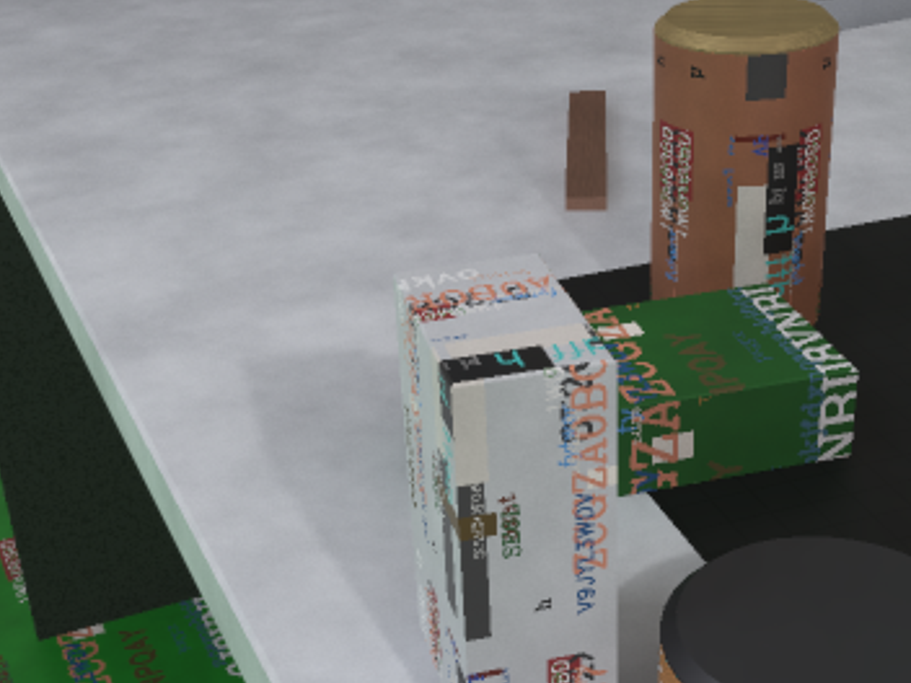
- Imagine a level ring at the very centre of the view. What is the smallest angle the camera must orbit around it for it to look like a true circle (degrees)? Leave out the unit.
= 63
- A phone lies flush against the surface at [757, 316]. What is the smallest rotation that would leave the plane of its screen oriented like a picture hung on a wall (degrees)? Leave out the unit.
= 90
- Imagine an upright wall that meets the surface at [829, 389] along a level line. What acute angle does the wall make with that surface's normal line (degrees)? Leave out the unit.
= 89
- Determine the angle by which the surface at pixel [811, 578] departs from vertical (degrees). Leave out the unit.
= 90
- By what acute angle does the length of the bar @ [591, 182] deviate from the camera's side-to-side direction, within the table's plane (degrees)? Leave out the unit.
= 86
